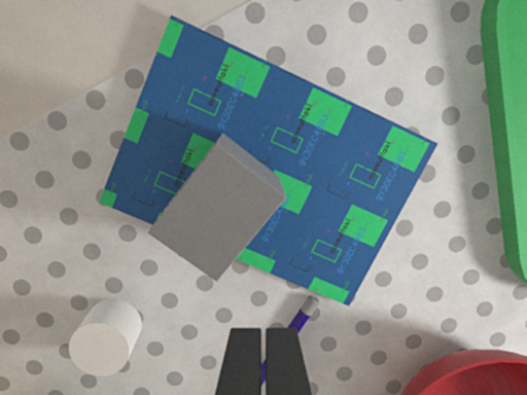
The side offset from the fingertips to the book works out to 18 millimetres to the right.
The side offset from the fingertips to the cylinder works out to 119 millimetres to the left.
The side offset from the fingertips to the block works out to 27 millimetres to the left.
